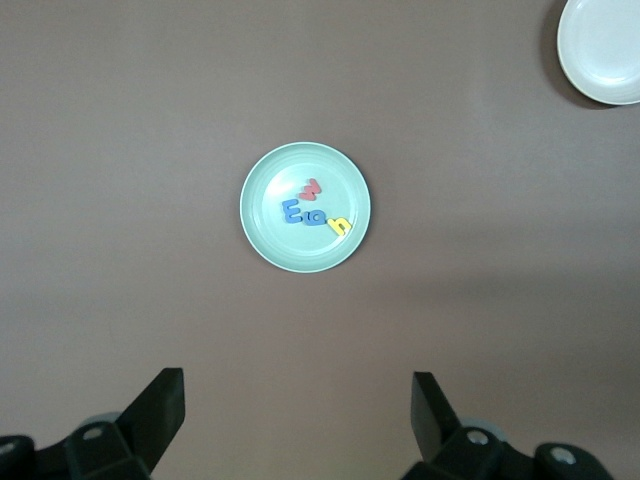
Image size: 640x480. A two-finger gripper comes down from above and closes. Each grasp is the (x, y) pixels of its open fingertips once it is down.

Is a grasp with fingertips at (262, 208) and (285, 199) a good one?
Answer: No

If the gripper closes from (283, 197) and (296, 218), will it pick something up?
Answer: No

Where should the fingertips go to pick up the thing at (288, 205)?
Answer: [[303, 238], [307, 197]]

